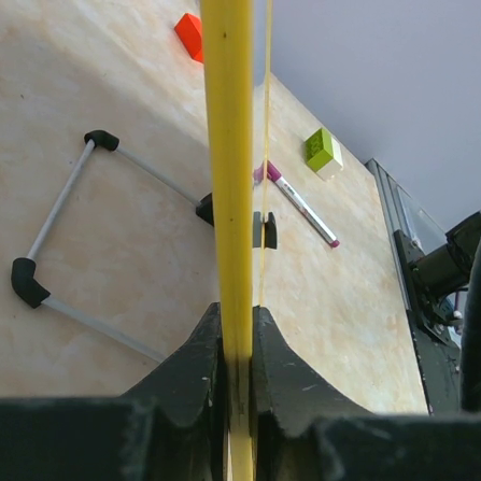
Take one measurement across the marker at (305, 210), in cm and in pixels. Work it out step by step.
Actual size ≈ 11.6 cm
Endpoints: (268, 168), (336, 246)
Size in the image = √((336 − 268)² + (246 − 168)²) = 103 px
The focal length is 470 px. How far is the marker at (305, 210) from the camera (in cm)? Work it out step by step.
Depth = focal length × actual size / size in the image = 470 × 11.6 / 103 = 52.9 cm
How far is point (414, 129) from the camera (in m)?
0.846
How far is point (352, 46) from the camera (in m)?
0.759
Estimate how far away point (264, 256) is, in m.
0.408
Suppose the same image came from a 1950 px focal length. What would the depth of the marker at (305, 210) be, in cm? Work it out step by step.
Depth = focal length × actual size / size in the image = 1950 × 11.6 / 103 = 219.6 cm
